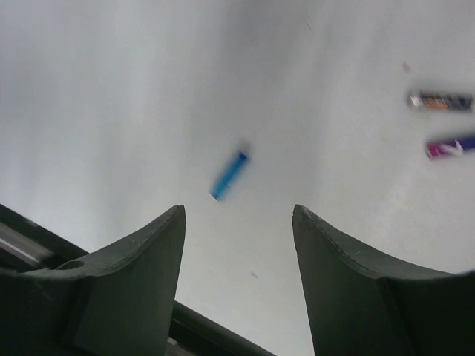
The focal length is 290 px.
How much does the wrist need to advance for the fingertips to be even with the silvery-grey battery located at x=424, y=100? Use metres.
0.074
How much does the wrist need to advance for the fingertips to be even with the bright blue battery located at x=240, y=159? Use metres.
0.075
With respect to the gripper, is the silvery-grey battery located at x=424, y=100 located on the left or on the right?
right
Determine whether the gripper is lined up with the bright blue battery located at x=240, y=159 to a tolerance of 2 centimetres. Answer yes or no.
No.
